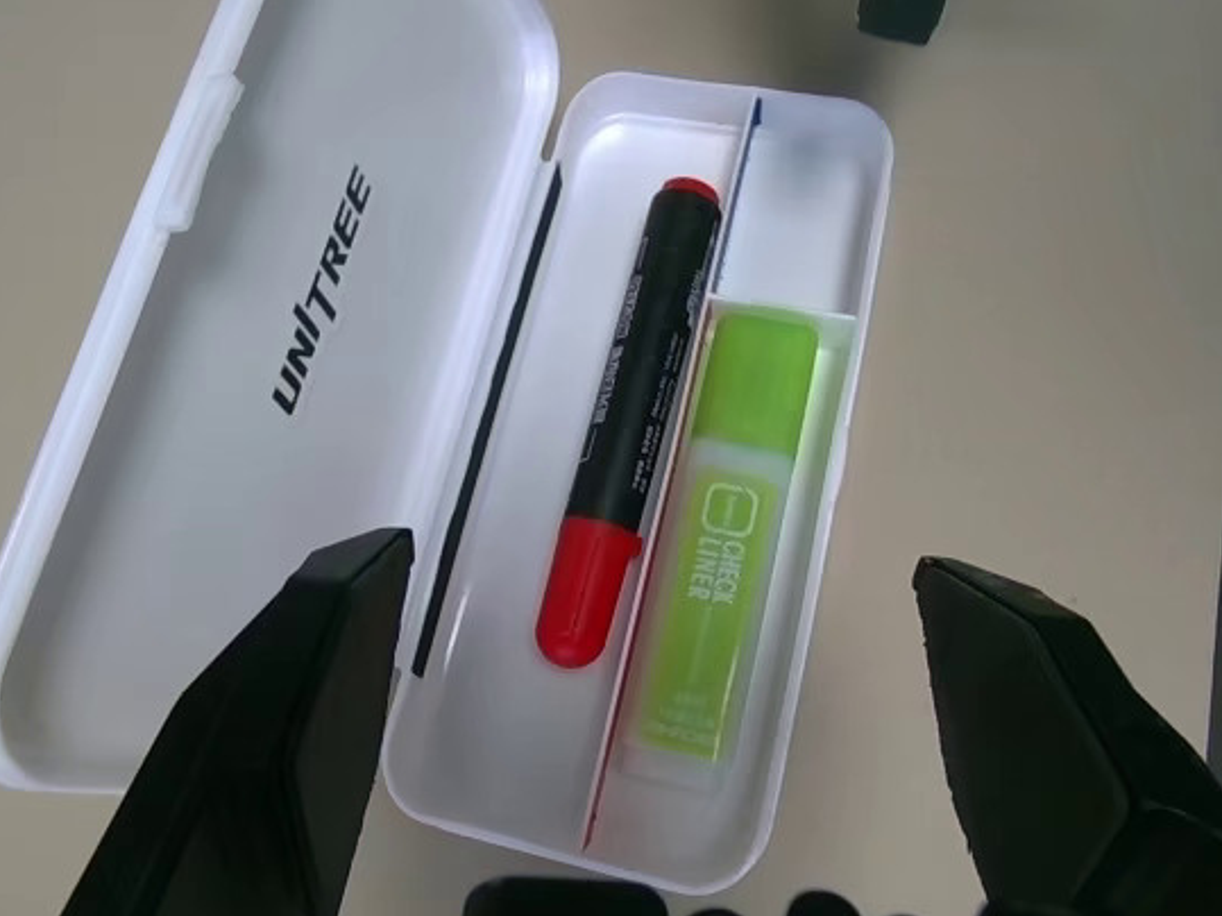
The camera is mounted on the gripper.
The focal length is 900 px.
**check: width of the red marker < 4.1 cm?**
Yep

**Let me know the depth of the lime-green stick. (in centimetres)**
19.6

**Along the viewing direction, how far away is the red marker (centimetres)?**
20.2

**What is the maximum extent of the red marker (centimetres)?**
12.1

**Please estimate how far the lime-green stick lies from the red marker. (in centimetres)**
3.2

